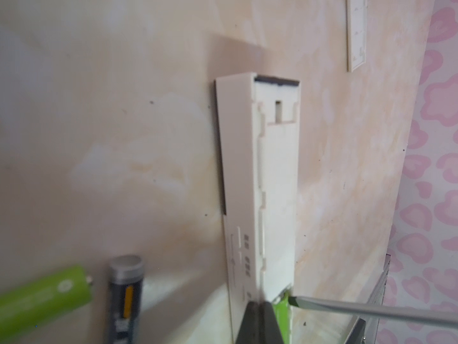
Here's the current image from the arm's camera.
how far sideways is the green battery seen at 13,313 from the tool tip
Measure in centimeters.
5.4 to the left
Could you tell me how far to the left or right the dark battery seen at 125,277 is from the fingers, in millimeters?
39 to the left
